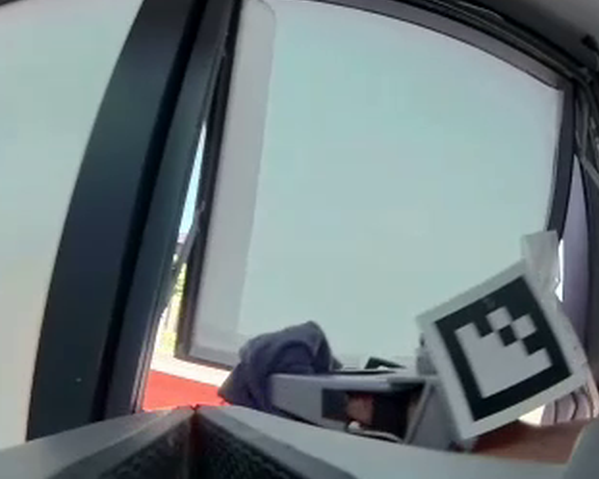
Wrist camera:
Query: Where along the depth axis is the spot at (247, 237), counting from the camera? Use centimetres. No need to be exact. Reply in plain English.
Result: The z-distance from the camera to the spot at (247, 237) is 57 cm.
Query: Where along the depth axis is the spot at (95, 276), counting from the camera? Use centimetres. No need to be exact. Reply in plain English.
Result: The z-distance from the camera to the spot at (95, 276) is 23 cm.
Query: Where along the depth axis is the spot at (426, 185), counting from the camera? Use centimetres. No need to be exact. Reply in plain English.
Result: The z-distance from the camera to the spot at (426, 185) is 62 cm.
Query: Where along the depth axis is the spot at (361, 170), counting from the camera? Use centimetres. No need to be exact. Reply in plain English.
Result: The z-distance from the camera to the spot at (361, 170) is 59 cm.
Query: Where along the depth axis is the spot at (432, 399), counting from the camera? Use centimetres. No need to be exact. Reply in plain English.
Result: The z-distance from the camera to the spot at (432, 399) is 14 cm.
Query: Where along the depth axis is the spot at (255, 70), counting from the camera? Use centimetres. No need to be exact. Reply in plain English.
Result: The z-distance from the camera to the spot at (255, 70) is 53 cm.
